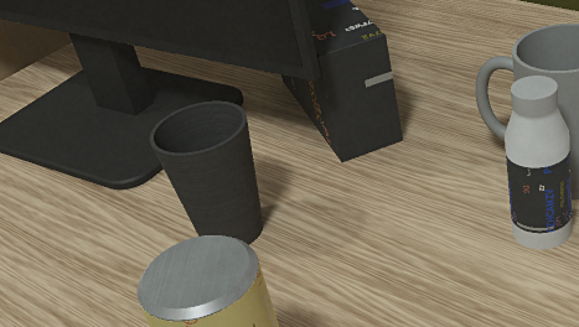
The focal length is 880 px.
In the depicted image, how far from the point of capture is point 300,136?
2.615 feet

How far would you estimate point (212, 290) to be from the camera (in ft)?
1.504

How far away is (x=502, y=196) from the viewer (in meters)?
0.665

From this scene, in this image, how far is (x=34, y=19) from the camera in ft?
2.839

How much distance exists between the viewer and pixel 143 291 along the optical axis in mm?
470

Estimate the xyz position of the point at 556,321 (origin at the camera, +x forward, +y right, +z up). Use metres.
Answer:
(0.548, 0.170, -0.101)

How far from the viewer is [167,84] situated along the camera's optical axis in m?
0.912

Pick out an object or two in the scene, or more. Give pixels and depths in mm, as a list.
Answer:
- box (347,74): 708 mm

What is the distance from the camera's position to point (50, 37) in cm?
116.1

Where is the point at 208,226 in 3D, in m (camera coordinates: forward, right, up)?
(0.666, -0.060, -0.047)

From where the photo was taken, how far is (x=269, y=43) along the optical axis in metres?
0.677
